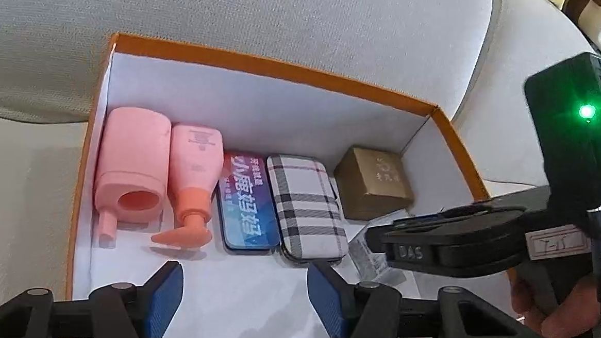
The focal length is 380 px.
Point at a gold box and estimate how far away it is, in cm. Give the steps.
Location: (377, 175)
Edges: (362, 147), (382, 215)
Apparent size = sqrt((382 - 362)^2 + (215 - 147)^2) = 71 px
Physical size ≈ 6.5 cm
Depth = focal length * physical size / apparent size = 380 * 6.5 / 71 = 34.8 cm
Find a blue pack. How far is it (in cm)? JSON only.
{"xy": [246, 206], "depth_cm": 30.2}
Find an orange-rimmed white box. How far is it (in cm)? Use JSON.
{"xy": [269, 71], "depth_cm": 28.3}
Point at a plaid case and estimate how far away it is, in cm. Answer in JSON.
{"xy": [307, 206], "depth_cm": 31.0}
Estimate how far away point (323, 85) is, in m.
0.297
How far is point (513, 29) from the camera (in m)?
0.361
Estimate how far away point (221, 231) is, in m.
0.288
